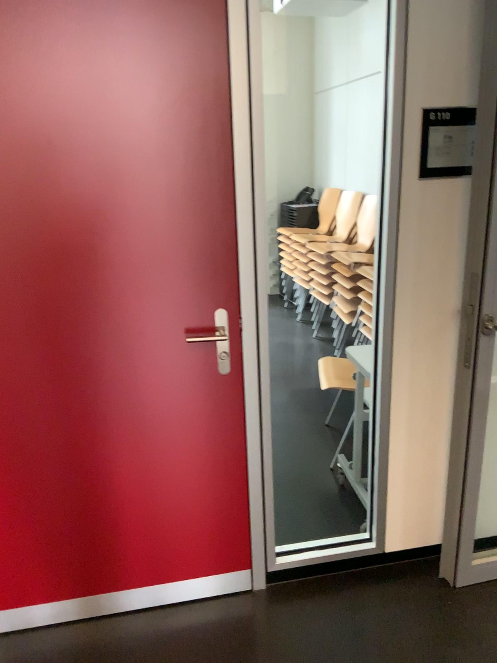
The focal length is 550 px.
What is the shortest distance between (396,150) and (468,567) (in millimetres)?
1539

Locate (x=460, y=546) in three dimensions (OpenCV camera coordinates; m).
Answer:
(0.79, 0.82, 2.04)

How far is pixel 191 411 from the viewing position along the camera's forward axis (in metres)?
1.87

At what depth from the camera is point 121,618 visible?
2006 millimetres

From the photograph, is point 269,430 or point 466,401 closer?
point 466,401

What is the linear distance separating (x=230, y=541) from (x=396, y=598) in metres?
0.65

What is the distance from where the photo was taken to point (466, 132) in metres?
1.74

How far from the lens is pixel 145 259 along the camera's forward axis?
168 centimetres

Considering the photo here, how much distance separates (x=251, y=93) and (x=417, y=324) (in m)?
0.94

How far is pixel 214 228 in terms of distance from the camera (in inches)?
67.3

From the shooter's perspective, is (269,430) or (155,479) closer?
(155,479)

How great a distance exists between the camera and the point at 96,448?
184 centimetres

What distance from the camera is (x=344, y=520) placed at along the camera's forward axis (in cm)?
247

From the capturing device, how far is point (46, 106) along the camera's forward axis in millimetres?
1511

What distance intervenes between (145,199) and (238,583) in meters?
1.46

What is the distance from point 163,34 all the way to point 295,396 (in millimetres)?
2555

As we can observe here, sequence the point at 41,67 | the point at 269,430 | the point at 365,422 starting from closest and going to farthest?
the point at 41,67
the point at 365,422
the point at 269,430

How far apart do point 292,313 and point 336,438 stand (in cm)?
92

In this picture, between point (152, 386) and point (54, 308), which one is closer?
point (54, 308)

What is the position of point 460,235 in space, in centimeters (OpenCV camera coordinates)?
(72, -30, 186)

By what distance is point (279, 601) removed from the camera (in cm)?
205

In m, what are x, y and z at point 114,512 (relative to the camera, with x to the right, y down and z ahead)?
(-0.46, 0.65, 1.92)

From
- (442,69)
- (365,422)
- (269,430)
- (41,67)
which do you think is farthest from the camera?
(269,430)
